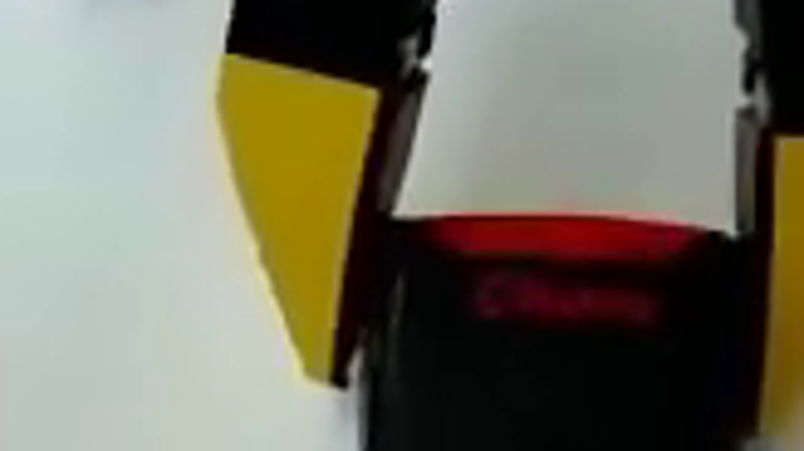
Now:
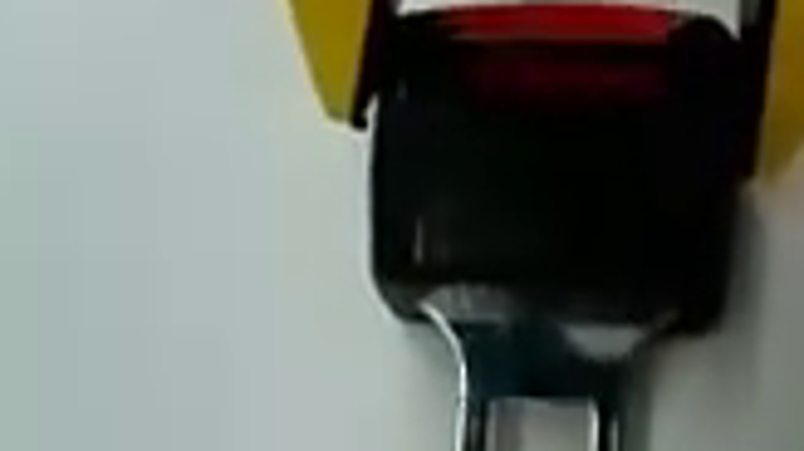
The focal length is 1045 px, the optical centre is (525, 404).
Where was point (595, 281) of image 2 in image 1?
moved
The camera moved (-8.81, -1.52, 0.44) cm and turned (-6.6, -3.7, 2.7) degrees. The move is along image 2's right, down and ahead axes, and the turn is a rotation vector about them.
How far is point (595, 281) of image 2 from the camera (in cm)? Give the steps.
Match in image 1: it moved, so can't triangulate
Depth by eye: about 13.1 cm
